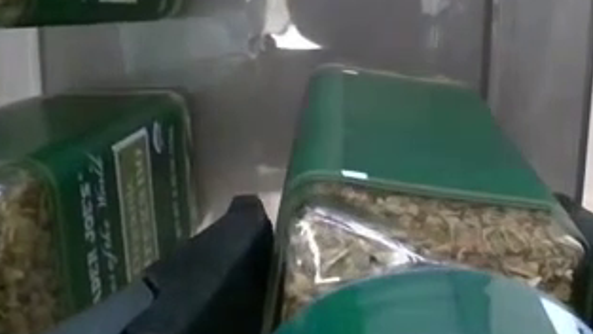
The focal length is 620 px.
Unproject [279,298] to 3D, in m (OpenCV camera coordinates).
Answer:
(-0.002, 0.016, 0.078)

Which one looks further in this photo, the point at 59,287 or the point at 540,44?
the point at 540,44

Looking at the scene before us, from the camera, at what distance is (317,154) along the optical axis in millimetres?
93

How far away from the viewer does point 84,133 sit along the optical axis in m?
0.11

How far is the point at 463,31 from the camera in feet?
0.50

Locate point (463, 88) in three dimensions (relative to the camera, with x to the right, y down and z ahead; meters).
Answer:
(0.042, -0.020, 0.149)

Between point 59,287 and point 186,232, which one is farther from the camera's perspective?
point 186,232

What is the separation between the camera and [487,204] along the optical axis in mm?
80

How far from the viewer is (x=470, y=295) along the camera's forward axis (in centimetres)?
6.3

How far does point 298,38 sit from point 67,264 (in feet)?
0.28

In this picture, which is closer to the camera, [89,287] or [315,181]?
[315,181]

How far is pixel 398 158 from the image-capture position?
9.1 centimetres

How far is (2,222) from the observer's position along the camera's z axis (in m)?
0.09

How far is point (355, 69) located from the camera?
0.15m

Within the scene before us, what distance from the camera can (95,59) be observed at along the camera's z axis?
162mm

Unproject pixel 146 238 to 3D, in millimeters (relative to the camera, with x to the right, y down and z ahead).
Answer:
(-30, 14, 127)

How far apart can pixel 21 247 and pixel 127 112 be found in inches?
2.00

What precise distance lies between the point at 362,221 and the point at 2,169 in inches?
2.04

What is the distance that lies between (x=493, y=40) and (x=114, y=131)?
0.314 ft

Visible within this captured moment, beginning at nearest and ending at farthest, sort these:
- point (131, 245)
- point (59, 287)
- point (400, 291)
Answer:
point (400, 291) < point (59, 287) < point (131, 245)

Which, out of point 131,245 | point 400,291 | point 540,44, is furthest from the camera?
point 540,44

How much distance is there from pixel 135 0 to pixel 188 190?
0.175 ft

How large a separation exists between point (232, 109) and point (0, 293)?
8.7 centimetres
